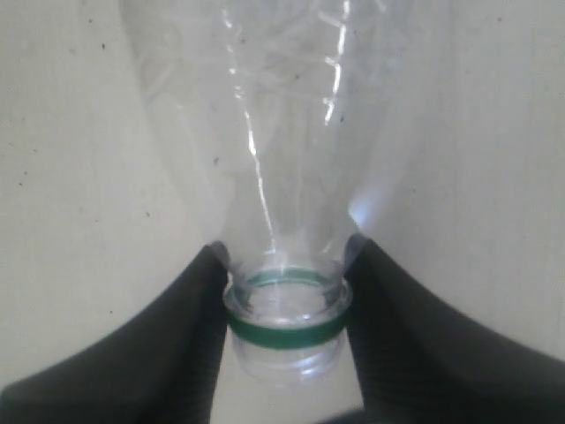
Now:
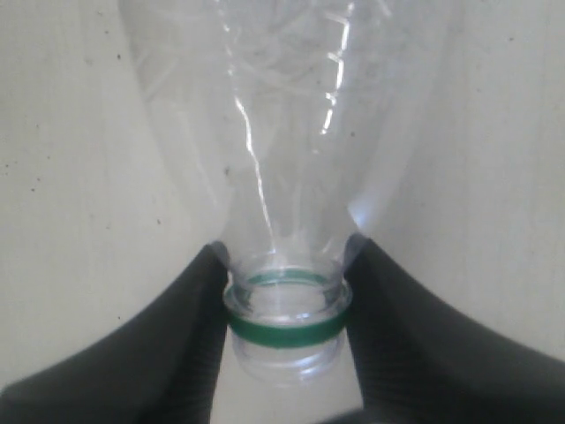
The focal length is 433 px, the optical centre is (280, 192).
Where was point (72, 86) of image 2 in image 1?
[57, 77]
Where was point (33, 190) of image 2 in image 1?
[20, 183]
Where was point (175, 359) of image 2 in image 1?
on the gripper
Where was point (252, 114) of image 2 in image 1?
[242, 107]
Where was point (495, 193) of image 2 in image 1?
[486, 189]
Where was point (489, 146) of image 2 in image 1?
[480, 140]
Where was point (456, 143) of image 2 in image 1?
[448, 138]
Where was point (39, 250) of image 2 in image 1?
[28, 244]
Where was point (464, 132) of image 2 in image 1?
[456, 127]
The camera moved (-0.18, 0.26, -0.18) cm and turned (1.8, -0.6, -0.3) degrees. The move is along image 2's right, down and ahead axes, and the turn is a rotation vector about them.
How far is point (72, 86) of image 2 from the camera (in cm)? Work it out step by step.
In image 1: (57, 77)
Lens distortion: small
Corrected for the turn = (57, 77) rotated by (-1.8, 0.6, 0.3) degrees = (65, 91)
Disparity in x = 65 − 72 = -7 px, too small to triangulate
Depth by eye ≈ 16.8 cm
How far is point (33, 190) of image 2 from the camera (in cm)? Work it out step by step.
In image 1: (20, 183)
Lens distortion: small
Corrected for the turn = (20, 183) rotated by (-1.8, 0.6, 0.3) degrees = (26, 195)
Disparity in x = 26 − 33 = -7 px, too small to triangulate
Depth by eye ≈ 19.1 cm
